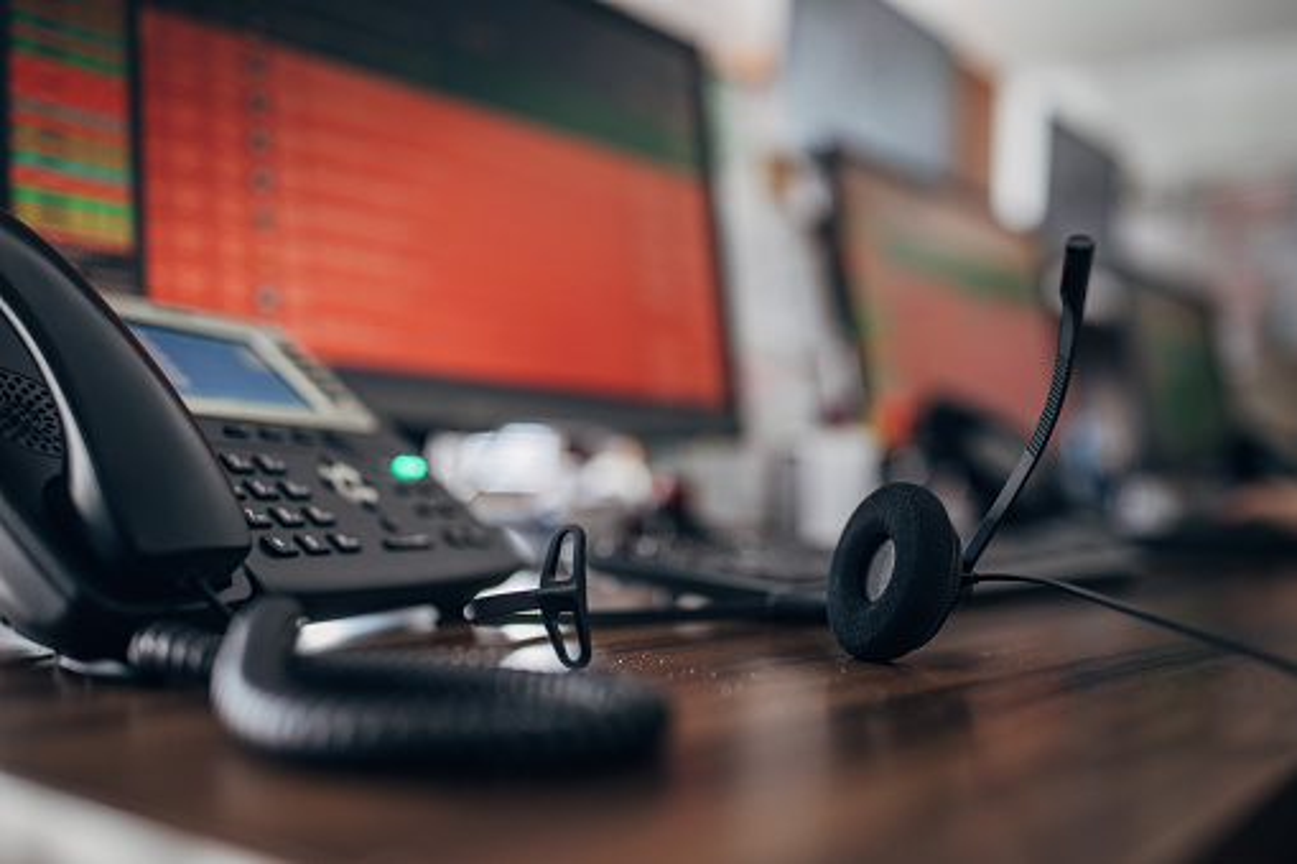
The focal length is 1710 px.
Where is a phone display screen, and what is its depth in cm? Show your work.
Location: (215, 368)
Edge pixels: (131, 330), (309, 403)
Span in the image = √((309 - 131)² + (403 - 330)²) = 192 px
Physical span ≈ 8.3 cm
Depth = focal length × physical span / span in the image = 1710 × 8.3 / 192 = 73.9 cm
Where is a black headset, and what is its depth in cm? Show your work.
Location: (918, 528)
Edge pixels: (847, 651), (1091, 243)
Span in the image = √((1091 - 847)² + (651 - 243)²) = 475 px
Physical span ≈ 18.1 cm
Depth = focal length × physical span / span in the image = 1710 × 18.1 / 475 = 65.2 cm
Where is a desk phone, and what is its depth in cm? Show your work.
Location: (317, 475)
Edge pixels: (113, 296), (459, 607)
Span in the image = √((459 - 113)² + (607 - 296)²) = 465 px
Physical span ≈ 19.8 cm
Depth = focal length × physical span / span in the image = 1710 × 19.8 / 465 = 72.8 cm
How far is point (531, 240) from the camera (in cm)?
103.0
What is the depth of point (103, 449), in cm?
59.4
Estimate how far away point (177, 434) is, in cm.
61.3
